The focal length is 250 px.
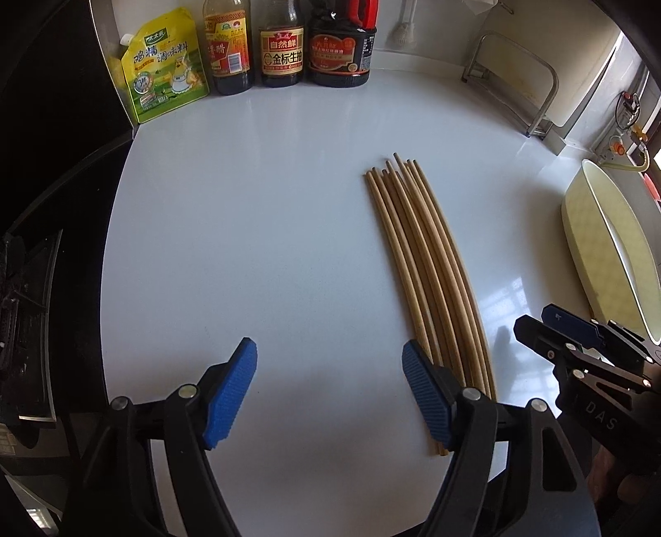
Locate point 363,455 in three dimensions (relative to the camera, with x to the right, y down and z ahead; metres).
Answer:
(0.022, 0.113, 0.130)

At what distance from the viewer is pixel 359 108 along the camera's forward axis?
27.6 centimetres

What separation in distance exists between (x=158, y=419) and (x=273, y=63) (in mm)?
400

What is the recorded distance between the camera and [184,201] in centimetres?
19.9

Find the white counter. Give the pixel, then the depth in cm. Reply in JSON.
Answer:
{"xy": [248, 231], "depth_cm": 18.8}

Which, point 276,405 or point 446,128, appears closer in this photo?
point 276,405

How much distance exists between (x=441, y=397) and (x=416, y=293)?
106 millimetres

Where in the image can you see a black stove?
(29, 331)

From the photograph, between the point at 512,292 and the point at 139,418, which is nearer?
the point at 139,418

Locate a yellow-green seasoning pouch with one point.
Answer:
(161,70)

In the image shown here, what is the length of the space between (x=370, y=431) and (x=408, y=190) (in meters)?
0.197

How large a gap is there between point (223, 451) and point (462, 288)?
8.08 inches

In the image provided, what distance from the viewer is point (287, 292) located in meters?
0.171

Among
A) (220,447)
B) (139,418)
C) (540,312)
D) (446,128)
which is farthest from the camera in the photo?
(446,128)

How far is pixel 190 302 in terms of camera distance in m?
0.162

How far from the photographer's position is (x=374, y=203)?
0.208 m

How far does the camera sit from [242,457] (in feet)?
0.406

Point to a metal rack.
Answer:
(512, 83)

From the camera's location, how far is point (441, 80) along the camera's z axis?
37.2 cm

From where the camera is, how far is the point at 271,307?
0.545 feet

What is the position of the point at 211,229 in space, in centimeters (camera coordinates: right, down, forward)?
(-9.6, -3.8, 18.8)
